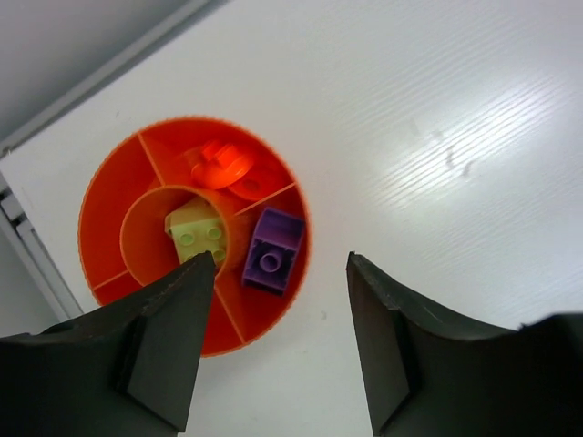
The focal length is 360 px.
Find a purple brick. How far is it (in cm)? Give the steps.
Location: (278, 236)
Edge pixels: (260, 288), (285, 213)
Apparent size = √((285 − 260)² + (288 − 213)²) = 79 px
True size ≈ 5.2 cm
Depth = focal length × true size ÷ apparent size = 360 × 5.2 ÷ 79 = 23.7 cm
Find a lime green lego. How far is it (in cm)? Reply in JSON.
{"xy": [195, 228], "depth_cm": 21.0}
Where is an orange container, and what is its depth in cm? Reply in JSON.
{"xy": [144, 181], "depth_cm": 26.5}
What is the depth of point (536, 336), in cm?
3.9
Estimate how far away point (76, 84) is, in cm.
34.5
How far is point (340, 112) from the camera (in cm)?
29.8
